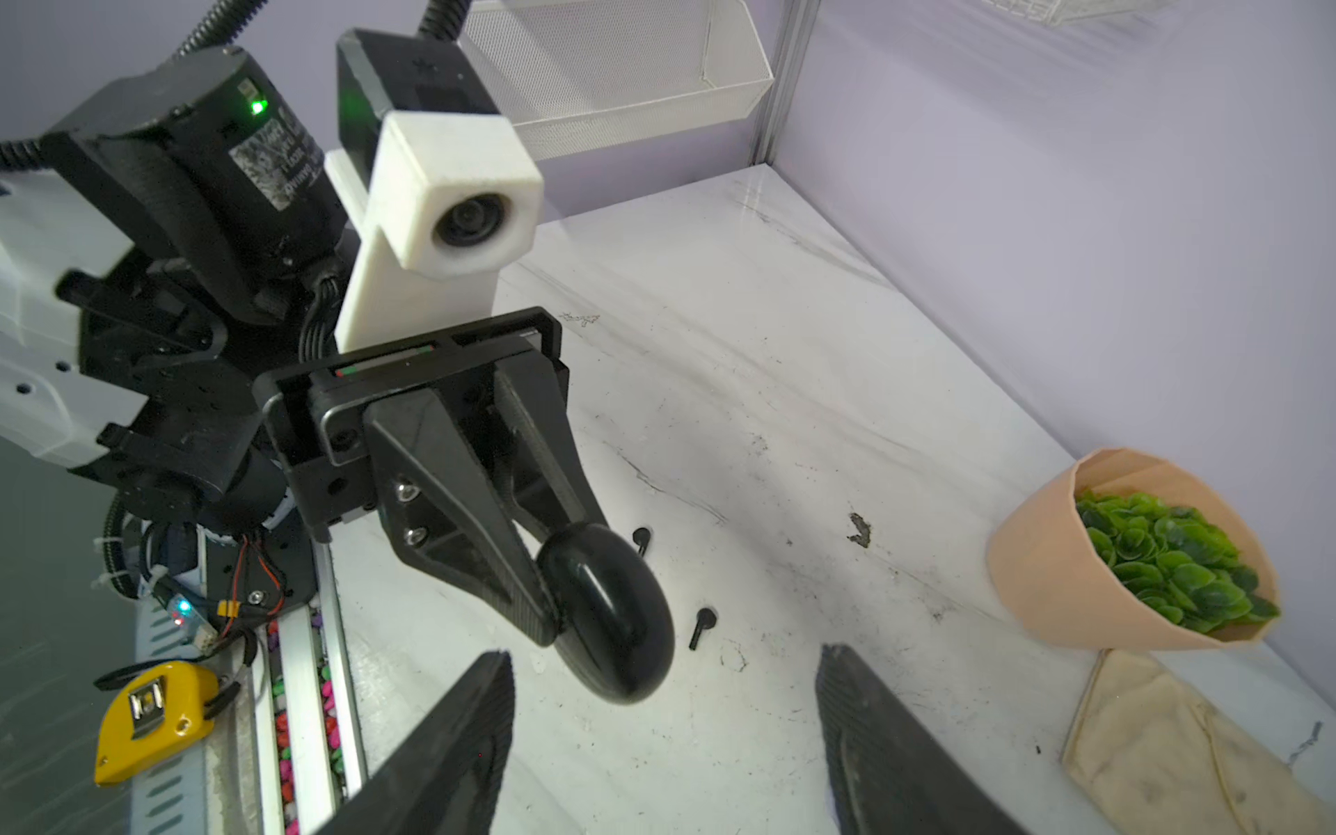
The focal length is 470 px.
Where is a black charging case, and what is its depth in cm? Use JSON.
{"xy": [614, 628], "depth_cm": 11.9}
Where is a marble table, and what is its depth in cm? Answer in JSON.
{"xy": [795, 362], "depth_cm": 55.7}
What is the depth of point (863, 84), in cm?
63.0
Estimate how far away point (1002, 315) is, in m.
0.563
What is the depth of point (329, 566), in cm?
39.4
